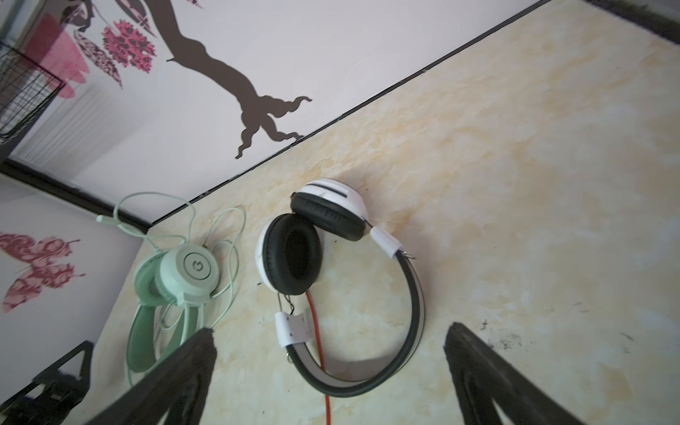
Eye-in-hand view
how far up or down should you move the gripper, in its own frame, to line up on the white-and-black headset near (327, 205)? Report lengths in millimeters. Down by 39 millimeters
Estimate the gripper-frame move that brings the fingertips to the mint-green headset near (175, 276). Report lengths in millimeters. Left by 256 millimeters, down by 200 millimeters, forward by 248 millimeters
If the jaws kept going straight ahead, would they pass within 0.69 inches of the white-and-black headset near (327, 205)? No
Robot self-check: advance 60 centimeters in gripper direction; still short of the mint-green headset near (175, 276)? No
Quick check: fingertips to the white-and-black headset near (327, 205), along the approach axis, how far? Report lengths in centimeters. 17.9 centimeters
